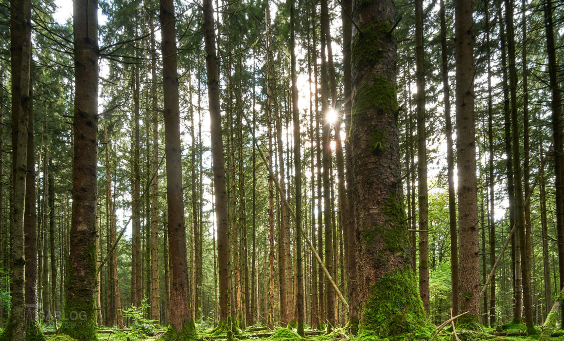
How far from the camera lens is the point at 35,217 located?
6.30m

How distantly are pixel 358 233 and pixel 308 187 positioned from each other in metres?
15.9

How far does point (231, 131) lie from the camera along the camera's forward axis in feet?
36.7

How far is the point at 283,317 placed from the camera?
12586 millimetres

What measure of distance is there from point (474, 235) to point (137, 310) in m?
9.75

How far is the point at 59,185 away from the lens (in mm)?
15219

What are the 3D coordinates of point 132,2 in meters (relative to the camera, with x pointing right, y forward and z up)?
(-3.79, 6.76, 4.24)

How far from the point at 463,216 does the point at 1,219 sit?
1984 centimetres

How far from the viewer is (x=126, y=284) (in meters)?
29.9

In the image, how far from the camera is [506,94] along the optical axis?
26.2ft

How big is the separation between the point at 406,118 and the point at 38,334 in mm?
12394

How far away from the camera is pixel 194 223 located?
14312mm

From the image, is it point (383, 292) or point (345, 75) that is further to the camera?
point (345, 75)

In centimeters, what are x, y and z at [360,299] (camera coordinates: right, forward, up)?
(74, 252, -122)

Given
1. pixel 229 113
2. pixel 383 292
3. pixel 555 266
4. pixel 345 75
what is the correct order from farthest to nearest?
pixel 555 266 → pixel 229 113 → pixel 345 75 → pixel 383 292

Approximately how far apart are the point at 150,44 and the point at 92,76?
9.05 meters

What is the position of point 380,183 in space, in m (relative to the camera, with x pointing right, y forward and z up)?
(0.95, 2.58, -0.13)

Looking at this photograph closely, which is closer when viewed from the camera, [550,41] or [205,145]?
[550,41]

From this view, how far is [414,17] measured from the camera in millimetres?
8719

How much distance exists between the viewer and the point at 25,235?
20.7 feet

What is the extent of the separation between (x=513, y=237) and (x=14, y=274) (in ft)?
40.6

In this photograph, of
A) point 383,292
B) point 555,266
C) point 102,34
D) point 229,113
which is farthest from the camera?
point 555,266

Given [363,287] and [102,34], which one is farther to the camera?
[102,34]
